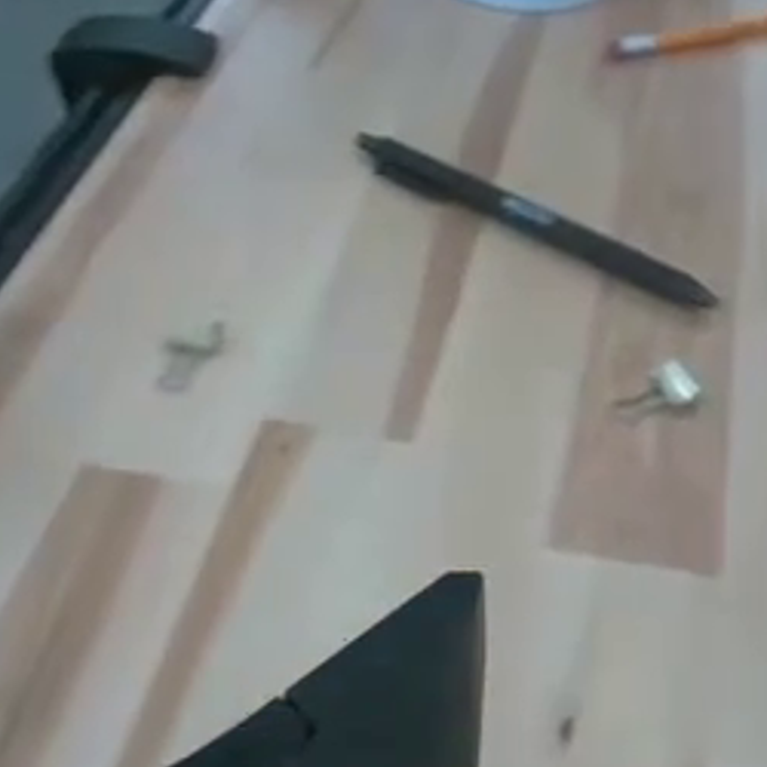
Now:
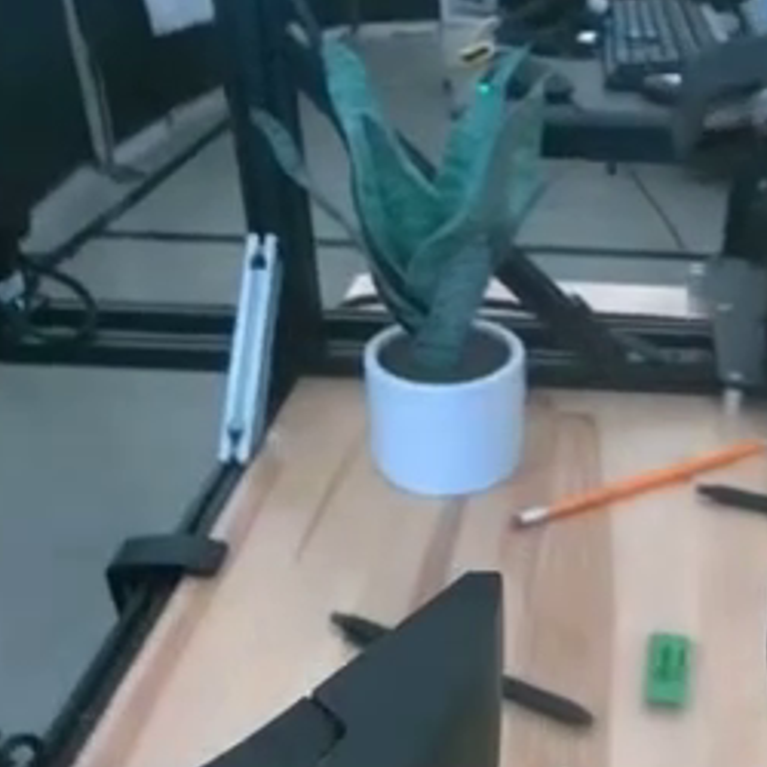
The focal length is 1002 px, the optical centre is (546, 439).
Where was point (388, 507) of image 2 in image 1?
[438, 17]
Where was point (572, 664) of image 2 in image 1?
[685, 230]
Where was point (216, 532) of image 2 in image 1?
[204, 22]
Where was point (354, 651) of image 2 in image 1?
[388, 187]
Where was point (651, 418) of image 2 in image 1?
out of view
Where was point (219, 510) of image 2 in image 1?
out of view
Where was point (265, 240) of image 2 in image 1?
out of view
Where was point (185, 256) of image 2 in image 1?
out of view
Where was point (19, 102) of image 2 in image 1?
out of view
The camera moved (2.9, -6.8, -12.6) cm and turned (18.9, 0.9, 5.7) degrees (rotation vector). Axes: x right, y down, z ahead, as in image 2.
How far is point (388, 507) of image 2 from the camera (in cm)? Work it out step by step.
Same point in image 1: (438, 17)
Lens distortion: small
Corrected for the turn = (438, 17) rotated by (-18.9, -0.9, -5.7) degrees = (408, 381)
Disparity in y = 381 - 507 = -126 px
Pixels from centre = 381 - 439 = -58 px
Depth = (focal length · move down - pixels from centre · move ahead) / disparity = (1002 · (-6.8) - (-58) · (-12.6)) / (-126) = (-6813.6 - 730.8) / (-126) = -7544.4 / (-126) = 59.9 cm
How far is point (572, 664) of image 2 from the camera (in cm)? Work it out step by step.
Same point in image 1: (685, 230)
Lens distortion: small
Corrected for the turn = (685, 230) rotated by (-18.9, -0.9, -5.7) degrees = (662, 552)
Disparity in y = 552 - 664 = -112 px
Pixels from centre = 552 - 439 = 113 px
Depth = (focal length · move down - pixels from centre · move ahead) / disparity = (1002 · (-6.8) - 113 · (-12.6)) / (-112) = (-6813.6 - (-1423.8)) / (-112) = -5389.8 / (-112) = 48.1 cm
